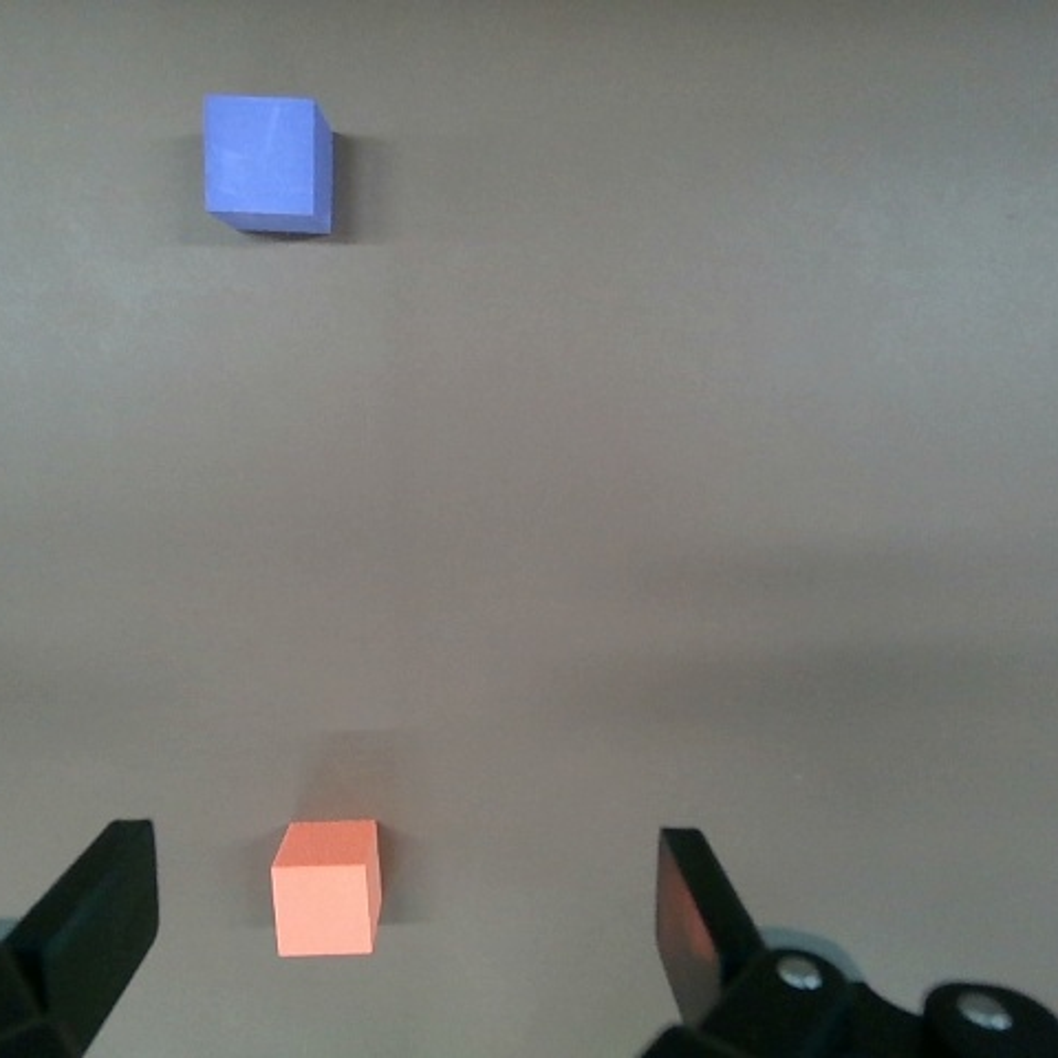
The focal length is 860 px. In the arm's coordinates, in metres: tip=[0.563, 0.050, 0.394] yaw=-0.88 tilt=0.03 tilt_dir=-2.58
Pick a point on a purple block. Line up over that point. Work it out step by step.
Purple block: pixel (270, 166)
Where the gripper would land: (450, 533)
Offset right in the picture ≈ -0.095 m
Offset up in the picture ≈ 0.212 m
Picture right, in the arm's axes = (cos(yaw), sin(yaw)) = (cos(-0.88), sin(-0.88)) = (0.637, -0.771)
Picture up, in the arm's axes = (-sin(yaw), cos(yaw)) = (0.771, 0.637)
Move = offset right × picture right + offset up × picture up = -0.095 × (0.637, -0.771) + 0.212 × (0.771, 0.637) = (0.103, 0.208) m
New position = tip + move = (0.563, 0.050) + (0.103, 0.208) = (0.666, 0.258) m
Distance to move = √(0.103² + 0.208²) = 0.232 m
Already lined up (within 0.02 m)? 0.232 ≥ 0.02, so no
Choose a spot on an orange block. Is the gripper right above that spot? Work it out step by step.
Orange block: pixel (329, 887)
Where the gripper would land: (450, 533)
Offset right in the picture ≈ -0.079 m
Offset up in the picture ≈ -0.218 m
Picture right, in the arm's axes = (cos(yaw), sin(yaw)) = (cos(-0.88), sin(-0.88)) = (0.637, -0.771)
Picture up, in the arm's axes = (-sin(yaw), cos(yaw)) = (0.771, 0.637)
Move = offset right × picture right + offset up × picture up = -0.079 × (0.637, -0.771) + (-0.218) × (0.771, 0.637) = (-0.218, -0.078) m
New position = tip + move = (0.563, 0.050) + (-0.218, -0.078) = (0.345, -0.028) m
Distance to move = √((-0.218)² + (-0.078)²) = 0.232 m
Lined up (within 0.02 m)? 0.232 ≥ 0.02, so no
